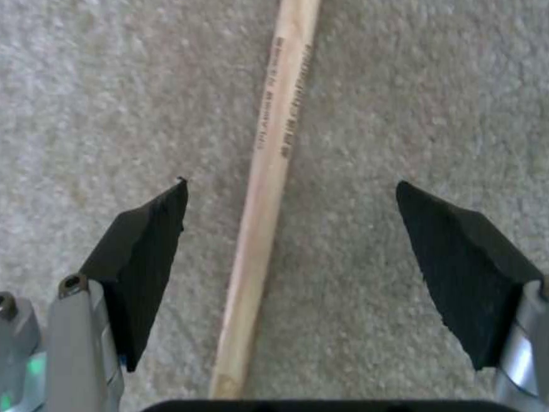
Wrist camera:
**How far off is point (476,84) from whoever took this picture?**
Around 11.9 cm.

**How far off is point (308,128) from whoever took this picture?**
Around 13.3 cm.

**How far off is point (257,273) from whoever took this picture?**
Around 12.9 cm.

